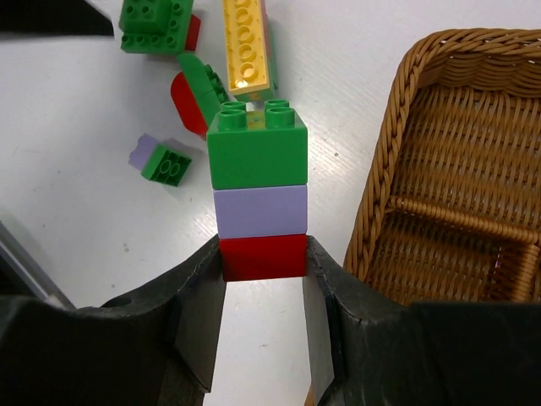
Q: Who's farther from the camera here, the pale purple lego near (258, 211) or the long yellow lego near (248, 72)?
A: the long yellow lego
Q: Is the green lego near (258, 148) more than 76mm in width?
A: no
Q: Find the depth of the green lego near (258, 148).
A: 109mm
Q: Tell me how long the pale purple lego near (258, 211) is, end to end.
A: 33mm
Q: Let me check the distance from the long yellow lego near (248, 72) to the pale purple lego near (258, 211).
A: 184mm
